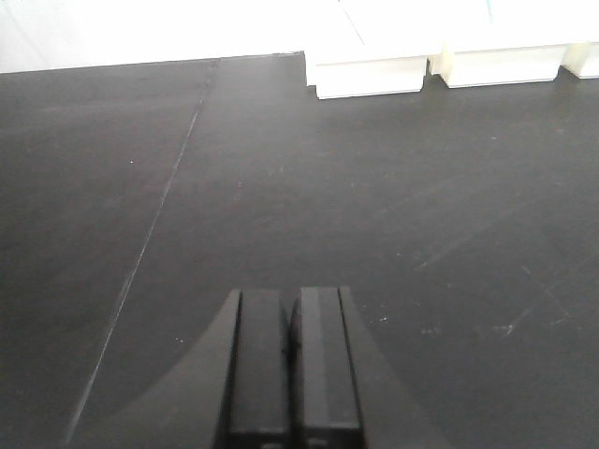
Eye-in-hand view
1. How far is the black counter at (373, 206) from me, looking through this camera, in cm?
38.6 cm.
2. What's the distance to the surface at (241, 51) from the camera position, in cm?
75.3 cm.
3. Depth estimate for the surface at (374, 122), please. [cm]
51.3 cm.
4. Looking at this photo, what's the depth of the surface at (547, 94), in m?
0.533 m.
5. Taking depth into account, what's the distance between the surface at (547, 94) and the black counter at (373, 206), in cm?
29.7 cm.
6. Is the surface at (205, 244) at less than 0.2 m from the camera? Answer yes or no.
No.
